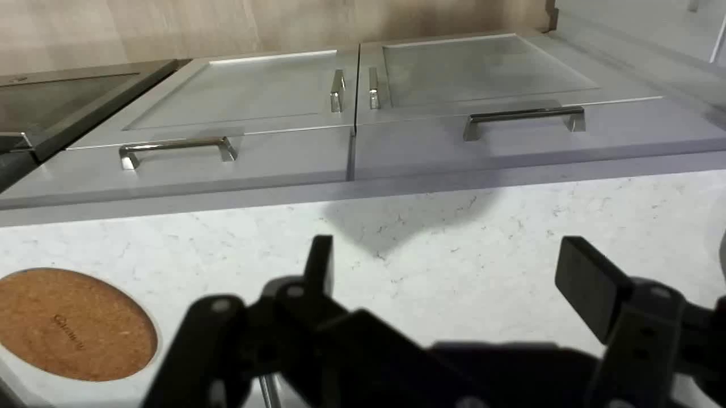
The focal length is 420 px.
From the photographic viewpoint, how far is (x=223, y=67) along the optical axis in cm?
102.7

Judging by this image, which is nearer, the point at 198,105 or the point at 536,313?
the point at 536,313

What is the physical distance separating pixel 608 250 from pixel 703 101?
33.6 cm

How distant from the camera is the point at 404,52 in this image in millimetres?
998

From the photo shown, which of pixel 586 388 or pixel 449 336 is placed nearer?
pixel 586 388

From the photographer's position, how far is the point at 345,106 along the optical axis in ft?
2.236

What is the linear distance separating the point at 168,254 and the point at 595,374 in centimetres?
42.3

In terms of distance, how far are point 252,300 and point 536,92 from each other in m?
0.529

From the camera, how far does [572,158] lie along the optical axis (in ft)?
1.511

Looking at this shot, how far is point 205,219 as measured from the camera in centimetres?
40.2

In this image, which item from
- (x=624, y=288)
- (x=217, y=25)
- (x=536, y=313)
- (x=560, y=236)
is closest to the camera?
(x=624, y=288)

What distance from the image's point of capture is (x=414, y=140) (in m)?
0.540

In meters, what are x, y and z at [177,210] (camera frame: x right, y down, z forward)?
(-0.183, 0.005, 0.404)

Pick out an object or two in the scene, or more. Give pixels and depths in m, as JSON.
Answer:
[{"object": "cork mat", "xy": [76, 323], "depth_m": 0.473}]

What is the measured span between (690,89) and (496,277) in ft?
1.504

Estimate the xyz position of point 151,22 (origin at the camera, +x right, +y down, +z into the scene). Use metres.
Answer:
(-0.592, -0.505, 1.147)

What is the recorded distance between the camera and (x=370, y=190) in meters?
0.402

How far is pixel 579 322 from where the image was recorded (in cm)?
48.0
